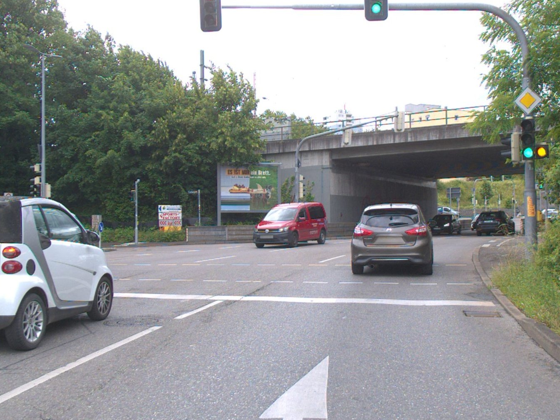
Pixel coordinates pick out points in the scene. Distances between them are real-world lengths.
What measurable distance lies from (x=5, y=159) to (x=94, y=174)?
7.59m

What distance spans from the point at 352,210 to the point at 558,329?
1575 inches

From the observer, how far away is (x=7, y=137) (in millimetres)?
46634

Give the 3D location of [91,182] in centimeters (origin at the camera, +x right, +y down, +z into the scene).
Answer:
(-1141, -158, 4097)

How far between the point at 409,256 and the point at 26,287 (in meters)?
8.61

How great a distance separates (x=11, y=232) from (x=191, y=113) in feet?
111

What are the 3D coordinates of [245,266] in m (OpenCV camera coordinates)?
(-0.88, 1.38, 17.15)

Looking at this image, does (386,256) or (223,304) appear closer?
(223,304)

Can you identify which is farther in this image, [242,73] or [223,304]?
[242,73]

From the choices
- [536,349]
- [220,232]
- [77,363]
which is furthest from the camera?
[220,232]

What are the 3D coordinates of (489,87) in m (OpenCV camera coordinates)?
(4.99, -2.79, 15.89)

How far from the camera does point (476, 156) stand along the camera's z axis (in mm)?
45053

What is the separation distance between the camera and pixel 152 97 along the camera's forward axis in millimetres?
39584

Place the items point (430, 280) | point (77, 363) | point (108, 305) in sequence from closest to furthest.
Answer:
point (77, 363) < point (108, 305) < point (430, 280)

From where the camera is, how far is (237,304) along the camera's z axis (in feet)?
33.6

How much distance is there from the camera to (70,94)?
148 feet

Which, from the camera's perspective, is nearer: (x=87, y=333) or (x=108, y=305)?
(x=87, y=333)

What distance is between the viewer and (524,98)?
45.3 ft

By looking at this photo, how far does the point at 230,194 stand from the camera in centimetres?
3980

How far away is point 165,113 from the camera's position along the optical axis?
1565 inches

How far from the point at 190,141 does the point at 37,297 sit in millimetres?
37104

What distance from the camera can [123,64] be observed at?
1687 inches

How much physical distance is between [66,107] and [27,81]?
18.2 feet
